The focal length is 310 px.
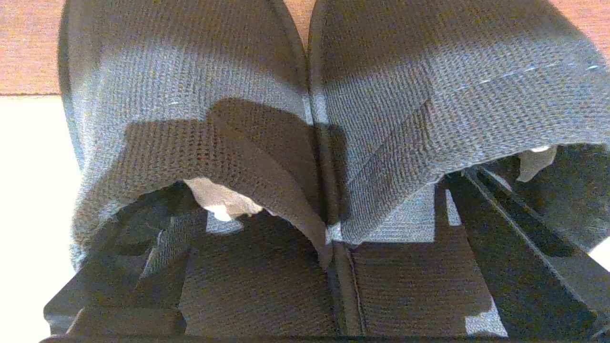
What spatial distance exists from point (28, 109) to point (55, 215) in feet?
0.163

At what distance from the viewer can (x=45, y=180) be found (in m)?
0.132

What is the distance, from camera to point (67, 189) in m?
0.133

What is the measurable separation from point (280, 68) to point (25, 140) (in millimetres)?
122

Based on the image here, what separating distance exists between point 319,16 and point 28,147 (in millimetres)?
142

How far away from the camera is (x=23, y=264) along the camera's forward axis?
126mm

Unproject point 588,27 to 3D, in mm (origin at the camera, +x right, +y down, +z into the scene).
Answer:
(146, -74, 155)

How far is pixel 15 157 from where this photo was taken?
5.21 inches

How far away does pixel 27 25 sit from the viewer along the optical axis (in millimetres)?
145

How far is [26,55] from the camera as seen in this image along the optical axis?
0.143 metres

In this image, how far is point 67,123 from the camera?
13.6 cm

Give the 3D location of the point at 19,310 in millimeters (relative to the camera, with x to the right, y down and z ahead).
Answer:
(-116, 56, 124)

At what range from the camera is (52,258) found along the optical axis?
0.128 metres

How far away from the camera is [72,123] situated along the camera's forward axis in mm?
135

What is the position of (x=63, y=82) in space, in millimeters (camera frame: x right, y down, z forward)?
(-111, -41, 140)
